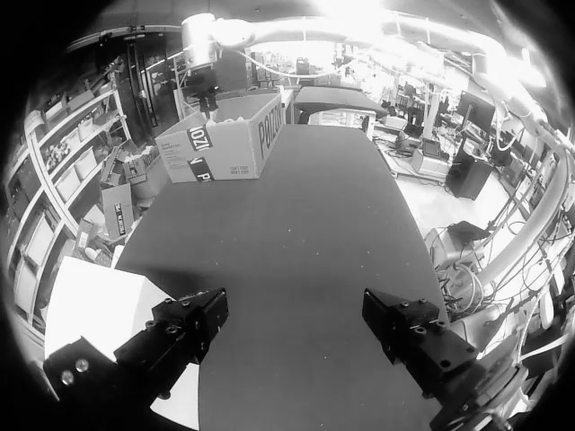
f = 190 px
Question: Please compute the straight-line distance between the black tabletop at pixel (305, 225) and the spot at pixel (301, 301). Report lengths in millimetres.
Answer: approx. 147 mm

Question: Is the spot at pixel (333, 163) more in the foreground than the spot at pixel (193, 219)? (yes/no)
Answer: no

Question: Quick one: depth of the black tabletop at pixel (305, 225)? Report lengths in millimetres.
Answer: approx. 359 mm

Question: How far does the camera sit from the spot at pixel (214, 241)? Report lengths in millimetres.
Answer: approx. 338 mm

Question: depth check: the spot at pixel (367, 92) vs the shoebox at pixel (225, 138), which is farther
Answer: the spot at pixel (367, 92)

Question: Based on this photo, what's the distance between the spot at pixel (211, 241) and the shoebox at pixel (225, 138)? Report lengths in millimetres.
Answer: approx. 233 mm

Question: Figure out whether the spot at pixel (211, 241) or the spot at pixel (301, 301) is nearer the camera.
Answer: the spot at pixel (301, 301)

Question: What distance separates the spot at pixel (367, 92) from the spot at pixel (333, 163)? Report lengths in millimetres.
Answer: approx. 3830 mm

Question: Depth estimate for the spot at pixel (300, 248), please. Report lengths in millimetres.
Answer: approx. 324 mm

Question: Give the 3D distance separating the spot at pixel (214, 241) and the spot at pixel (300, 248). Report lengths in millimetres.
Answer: approx. 163 mm

